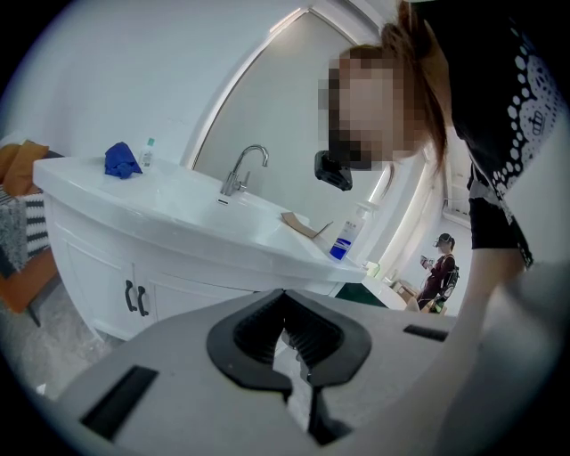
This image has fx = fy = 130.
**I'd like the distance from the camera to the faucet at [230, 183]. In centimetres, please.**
56.7

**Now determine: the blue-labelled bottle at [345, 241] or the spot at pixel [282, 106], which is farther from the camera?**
spot at pixel [282, 106]

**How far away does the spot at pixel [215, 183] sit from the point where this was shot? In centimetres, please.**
58.3

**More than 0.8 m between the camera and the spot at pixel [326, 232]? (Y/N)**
Y

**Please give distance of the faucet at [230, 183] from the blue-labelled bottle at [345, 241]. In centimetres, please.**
53.0

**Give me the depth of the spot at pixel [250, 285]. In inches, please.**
12.4

